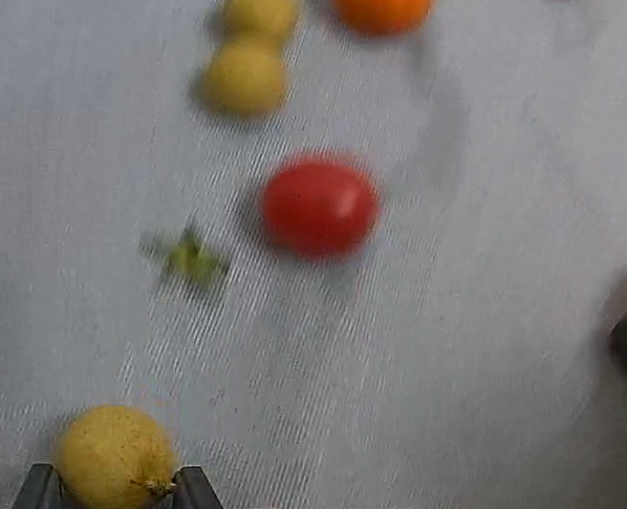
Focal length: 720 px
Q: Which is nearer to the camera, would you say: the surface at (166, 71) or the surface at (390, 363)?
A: the surface at (390, 363)
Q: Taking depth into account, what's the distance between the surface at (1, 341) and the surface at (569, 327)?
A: 16.4 cm
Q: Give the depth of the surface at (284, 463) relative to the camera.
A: 17.0 cm
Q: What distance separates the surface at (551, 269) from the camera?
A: 21.7 cm
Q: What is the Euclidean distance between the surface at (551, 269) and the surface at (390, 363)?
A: 6.6 cm
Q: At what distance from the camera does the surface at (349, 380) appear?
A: 18.5 cm
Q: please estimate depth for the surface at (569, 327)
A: 20.7 cm
